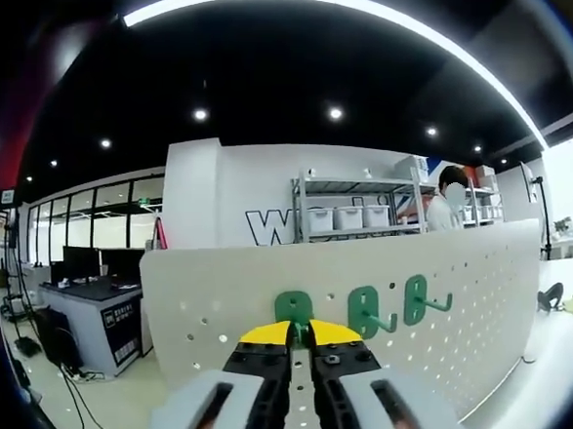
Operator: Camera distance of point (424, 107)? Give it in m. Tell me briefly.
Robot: Its depth is about 2.28 m.
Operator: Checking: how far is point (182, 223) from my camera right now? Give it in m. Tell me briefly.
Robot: Roughly 2.20 m from the viewpoint.
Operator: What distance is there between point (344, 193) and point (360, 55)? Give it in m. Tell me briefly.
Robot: Looks like 1.81 m.
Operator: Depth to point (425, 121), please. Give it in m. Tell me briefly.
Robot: Its depth is about 2.56 m.
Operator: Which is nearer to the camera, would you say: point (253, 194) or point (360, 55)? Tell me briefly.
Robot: The closer one is point (360, 55).
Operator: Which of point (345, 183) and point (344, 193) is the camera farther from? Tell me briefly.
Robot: Point (344, 193) is further.
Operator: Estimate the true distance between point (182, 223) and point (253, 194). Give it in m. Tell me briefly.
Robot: About 0.98 m, straight-line.
